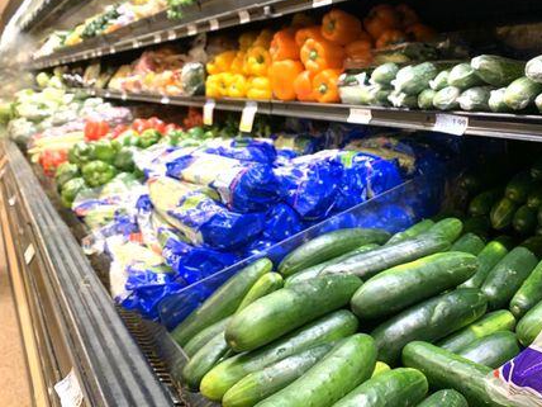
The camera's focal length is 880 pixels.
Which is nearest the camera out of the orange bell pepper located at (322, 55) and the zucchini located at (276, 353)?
The zucchini

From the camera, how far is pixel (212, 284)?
119.8 cm

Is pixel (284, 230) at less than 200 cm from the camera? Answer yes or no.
Yes

